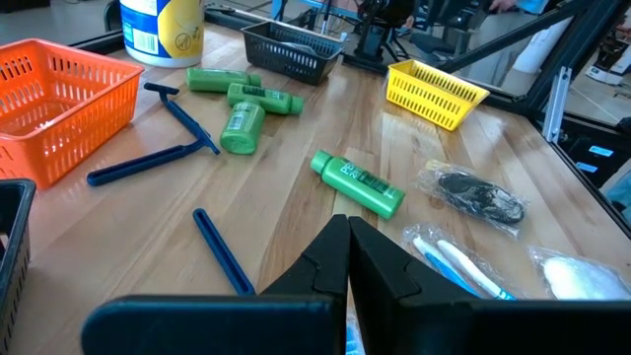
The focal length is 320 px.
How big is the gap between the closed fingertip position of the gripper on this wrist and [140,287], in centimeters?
16.5

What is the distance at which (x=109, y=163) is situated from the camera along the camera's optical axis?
0.29 meters

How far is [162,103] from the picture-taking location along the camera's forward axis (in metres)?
0.39

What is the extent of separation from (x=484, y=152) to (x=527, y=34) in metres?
0.32

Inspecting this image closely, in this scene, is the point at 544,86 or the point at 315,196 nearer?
the point at 315,196

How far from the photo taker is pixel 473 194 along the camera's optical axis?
374mm

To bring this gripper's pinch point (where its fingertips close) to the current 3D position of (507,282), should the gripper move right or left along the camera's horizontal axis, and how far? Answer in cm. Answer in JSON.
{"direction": "right", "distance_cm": 16.2}

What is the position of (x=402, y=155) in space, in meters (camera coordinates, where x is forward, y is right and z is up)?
(0.430, 0.115, 0.034)

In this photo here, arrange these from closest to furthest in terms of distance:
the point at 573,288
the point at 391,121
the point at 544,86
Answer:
the point at 573,288 → the point at 391,121 → the point at 544,86

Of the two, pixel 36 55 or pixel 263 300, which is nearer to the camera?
pixel 263 300

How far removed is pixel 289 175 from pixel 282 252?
0.10 m

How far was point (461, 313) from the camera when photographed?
0.04m

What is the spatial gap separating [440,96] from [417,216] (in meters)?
0.27

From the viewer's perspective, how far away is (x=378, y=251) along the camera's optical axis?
0.08 m

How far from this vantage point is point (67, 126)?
242 millimetres

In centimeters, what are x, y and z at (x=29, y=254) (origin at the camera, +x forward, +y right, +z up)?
(19.5, -17.8, -4.6)

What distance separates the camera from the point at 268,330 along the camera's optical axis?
0.115 ft

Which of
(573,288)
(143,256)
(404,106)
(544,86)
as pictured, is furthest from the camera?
(544,86)

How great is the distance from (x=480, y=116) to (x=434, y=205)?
383 millimetres

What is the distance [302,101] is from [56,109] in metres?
0.28

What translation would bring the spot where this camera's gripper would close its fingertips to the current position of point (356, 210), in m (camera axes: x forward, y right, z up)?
(0.207, 0.028, -0.011)

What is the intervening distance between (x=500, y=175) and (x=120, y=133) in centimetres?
48.3

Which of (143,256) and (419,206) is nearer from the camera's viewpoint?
(143,256)

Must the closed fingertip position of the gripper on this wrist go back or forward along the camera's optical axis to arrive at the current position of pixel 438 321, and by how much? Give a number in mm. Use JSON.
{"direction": "back", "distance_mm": 67}

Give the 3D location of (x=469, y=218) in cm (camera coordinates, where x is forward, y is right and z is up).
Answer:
(35.1, 16.8, -4.2)

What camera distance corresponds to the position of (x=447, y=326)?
40mm

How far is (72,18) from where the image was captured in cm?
319.6
